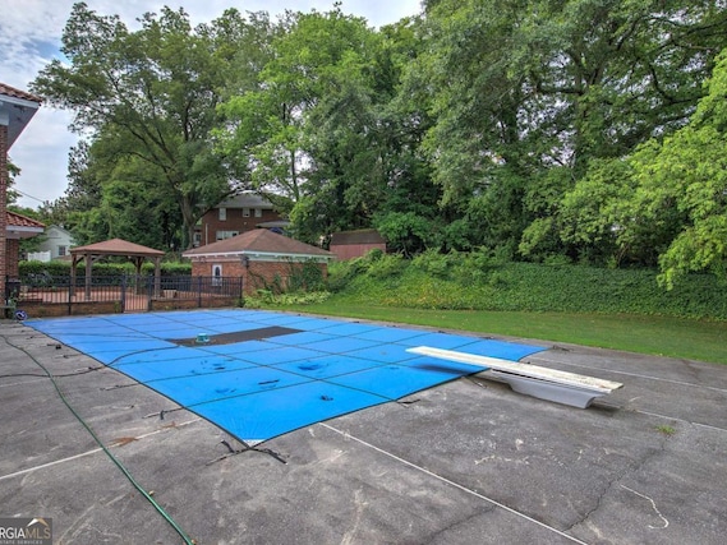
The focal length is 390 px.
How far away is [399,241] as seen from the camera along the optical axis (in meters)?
23.5

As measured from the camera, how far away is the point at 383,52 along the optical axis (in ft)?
84.2

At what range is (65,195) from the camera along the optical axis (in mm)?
56018

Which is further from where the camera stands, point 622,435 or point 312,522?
point 622,435

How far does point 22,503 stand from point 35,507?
5.3 inches

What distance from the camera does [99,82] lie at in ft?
98.5

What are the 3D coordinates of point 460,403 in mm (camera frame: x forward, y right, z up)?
(5254, 1313, -1771)

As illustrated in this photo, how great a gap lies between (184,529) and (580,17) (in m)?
17.8

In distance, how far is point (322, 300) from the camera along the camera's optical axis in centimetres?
1999

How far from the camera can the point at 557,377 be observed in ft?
17.7

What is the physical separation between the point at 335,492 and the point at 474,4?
18218mm

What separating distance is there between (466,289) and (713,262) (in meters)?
9.19

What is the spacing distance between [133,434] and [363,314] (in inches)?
448

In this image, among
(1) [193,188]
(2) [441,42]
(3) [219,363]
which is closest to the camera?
(3) [219,363]

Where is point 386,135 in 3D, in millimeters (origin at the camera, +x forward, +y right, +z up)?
(24399, 1462, 8469)

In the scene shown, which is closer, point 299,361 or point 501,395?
point 501,395

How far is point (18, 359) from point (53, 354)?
538mm

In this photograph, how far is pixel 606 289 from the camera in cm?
1595

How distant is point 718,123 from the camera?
32.4ft

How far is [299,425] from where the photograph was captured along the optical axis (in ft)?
14.1

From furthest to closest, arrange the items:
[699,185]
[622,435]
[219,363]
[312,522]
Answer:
[699,185], [219,363], [622,435], [312,522]

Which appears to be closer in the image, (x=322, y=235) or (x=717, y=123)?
(x=717, y=123)

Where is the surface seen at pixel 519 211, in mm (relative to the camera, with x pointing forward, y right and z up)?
(19362, 7801, 3056)
